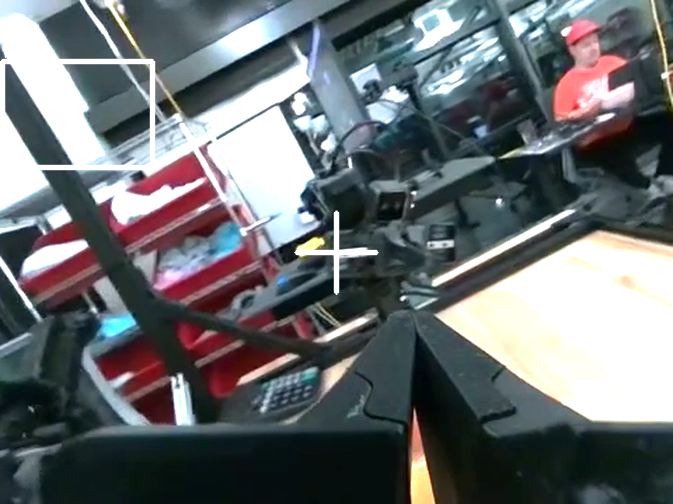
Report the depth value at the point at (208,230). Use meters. The depth at the point at (208,230) is 2.57 m.
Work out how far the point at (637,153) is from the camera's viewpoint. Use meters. By my estimate, the point at (637,153) is 2.57 m from the camera.
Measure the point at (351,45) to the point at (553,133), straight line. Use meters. The real-world distance between the point at (351,45) and the point at (553,133) is approximately 1.73 m.
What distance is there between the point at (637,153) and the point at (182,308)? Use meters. The distance separating the point at (637,153) and the point at (182,308) is roughly 2.81 m.
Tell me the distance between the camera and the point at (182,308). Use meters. In this image, the depth of the point at (182,308) is roughly 0.77 m.
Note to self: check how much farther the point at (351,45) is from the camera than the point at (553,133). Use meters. Subtracting the depth of the point at (553,133) from that of the point at (351,45) gives 0.99 m.
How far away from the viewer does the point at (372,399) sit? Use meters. The depth of the point at (372,399) is 0.06 m.
